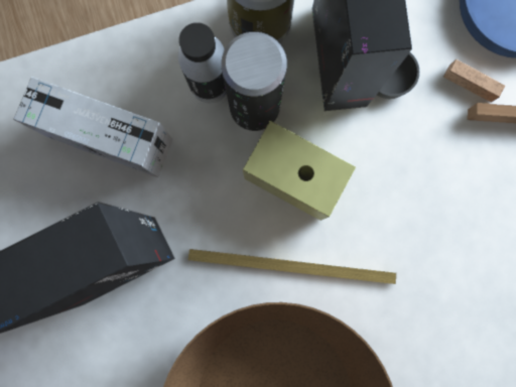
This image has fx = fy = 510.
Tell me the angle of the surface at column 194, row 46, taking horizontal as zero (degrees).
0
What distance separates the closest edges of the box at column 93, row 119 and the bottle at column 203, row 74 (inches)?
2.0
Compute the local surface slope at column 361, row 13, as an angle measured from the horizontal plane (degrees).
0
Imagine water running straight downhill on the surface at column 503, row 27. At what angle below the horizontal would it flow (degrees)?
0
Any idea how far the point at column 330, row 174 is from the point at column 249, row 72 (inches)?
4.9
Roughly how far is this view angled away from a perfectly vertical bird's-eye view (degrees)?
6
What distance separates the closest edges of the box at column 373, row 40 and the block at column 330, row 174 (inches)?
2.0
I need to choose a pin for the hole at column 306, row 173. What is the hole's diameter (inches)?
0.6
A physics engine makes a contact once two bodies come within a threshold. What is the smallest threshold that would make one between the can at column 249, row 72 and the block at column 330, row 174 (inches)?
0.3
